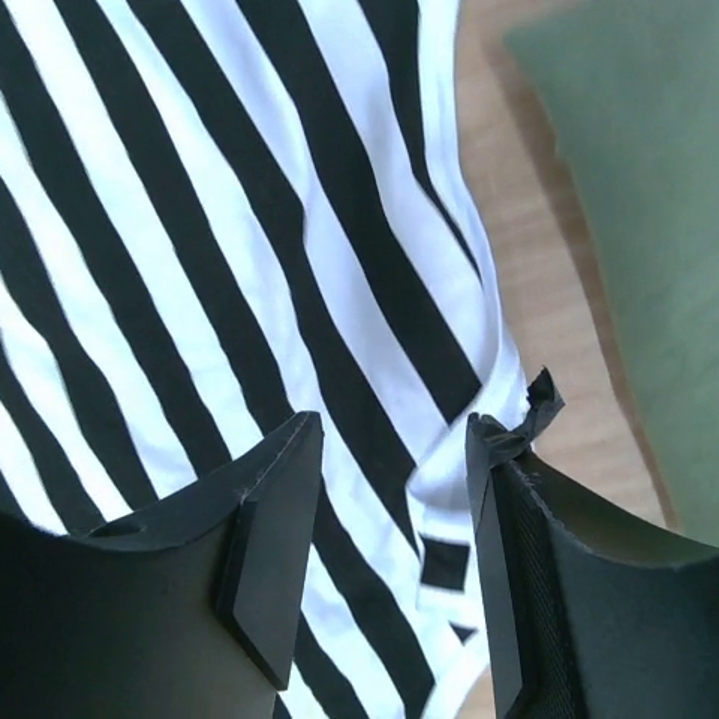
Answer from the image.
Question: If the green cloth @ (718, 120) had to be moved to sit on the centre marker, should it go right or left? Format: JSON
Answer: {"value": "left"}

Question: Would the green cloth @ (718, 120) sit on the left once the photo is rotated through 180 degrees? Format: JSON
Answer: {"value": "yes"}

